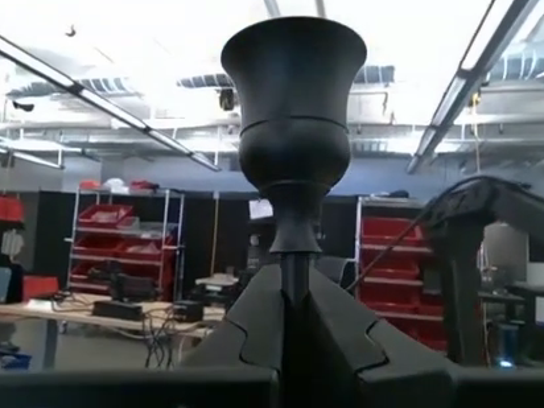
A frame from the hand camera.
1. Quick one: depth of the black candle stick holder? (Unit: m)
0.09 m
